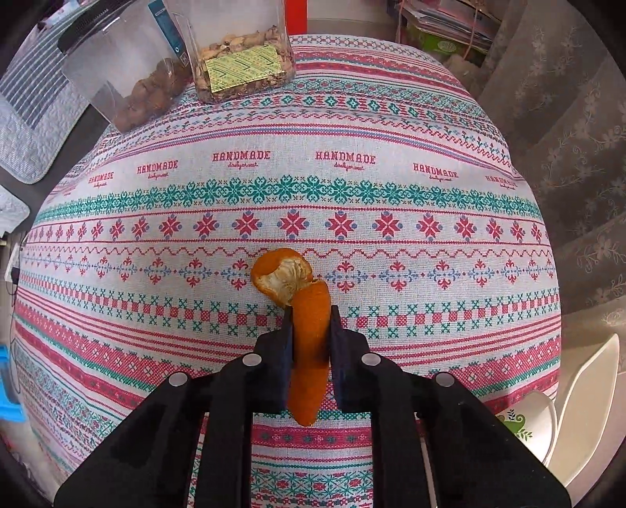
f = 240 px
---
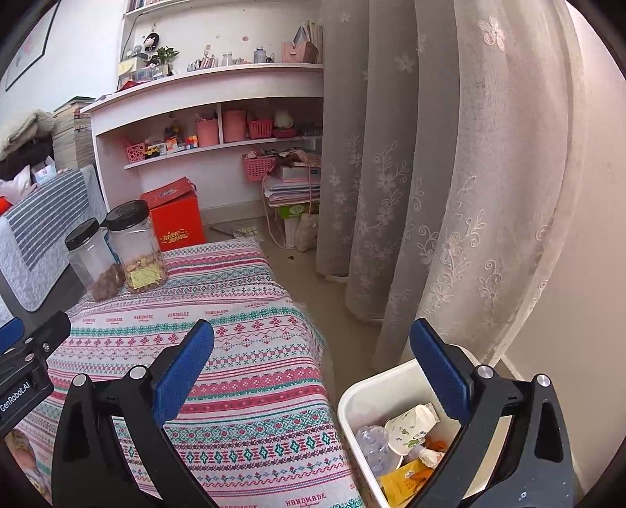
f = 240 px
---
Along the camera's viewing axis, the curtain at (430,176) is two hundred sixty-nine millimetres out.
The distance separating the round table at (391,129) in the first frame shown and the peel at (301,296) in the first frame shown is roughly one hundred thirty-five millimetres.
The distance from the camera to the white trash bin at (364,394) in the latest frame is two hundred seventy-four millimetres.
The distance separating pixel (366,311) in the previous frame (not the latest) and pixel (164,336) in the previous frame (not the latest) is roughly one hundred twenty-one millimetres.
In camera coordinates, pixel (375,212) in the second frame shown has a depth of four hundred ninety-three millimetres.
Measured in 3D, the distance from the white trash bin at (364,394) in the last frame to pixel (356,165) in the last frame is five hundred forty-eight millimetres.
